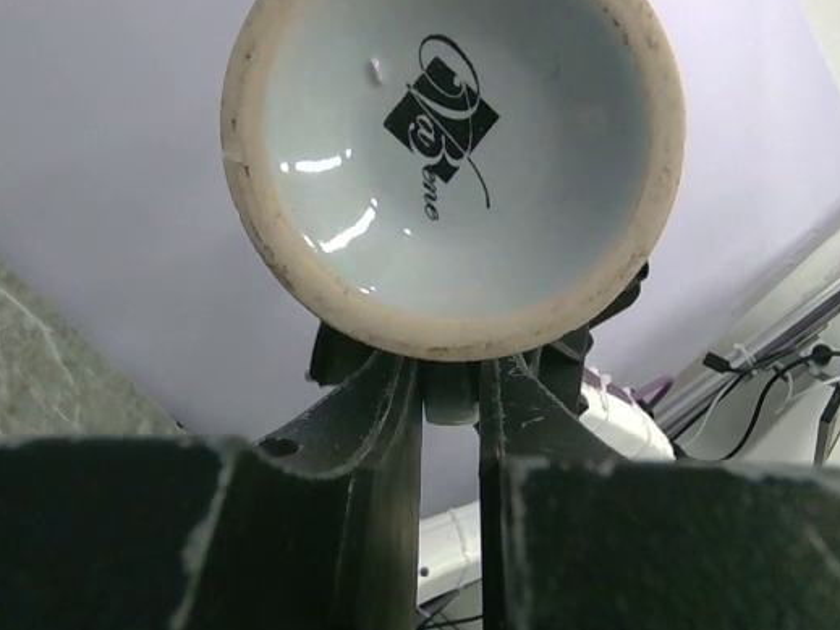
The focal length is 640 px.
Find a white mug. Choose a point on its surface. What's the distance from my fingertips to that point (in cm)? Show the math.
Where the fingertips would meet: pixel (458, 332), depth: about 14.9 cm
White mug: pixel (450, 123), depth: about 10.1 cm
Ahead = object depth - fingertip depth = 10.1 - 14.9 = -4.8 cm
Right of the fingertips: about 0.1 cm
Down from the fingertips: about -3.9 cm
Straight-line distance = sqrt(ahead^2 + right^2 + down^2) = sqrt((-4.8)^2 + 0.1^2 + (-3.9)^2) = 6.2 cm
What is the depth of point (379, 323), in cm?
9.7
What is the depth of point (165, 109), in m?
0.65
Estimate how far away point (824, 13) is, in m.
0.77
